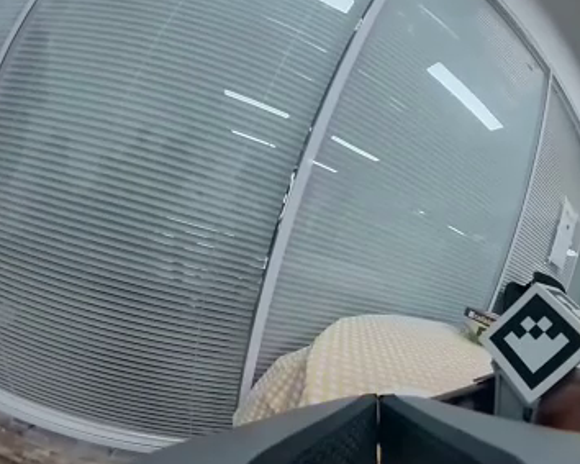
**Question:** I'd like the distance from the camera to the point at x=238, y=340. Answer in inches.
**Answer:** Depth: 30 inches.

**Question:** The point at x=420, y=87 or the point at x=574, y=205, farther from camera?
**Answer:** Looks like the point at x=574, y=205.

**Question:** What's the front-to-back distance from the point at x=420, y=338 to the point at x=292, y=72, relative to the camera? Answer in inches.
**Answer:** 7 inches more distance.

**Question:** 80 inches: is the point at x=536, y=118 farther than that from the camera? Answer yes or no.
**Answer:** No.

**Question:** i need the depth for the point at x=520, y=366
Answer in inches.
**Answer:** Its depth is about 4 inches.

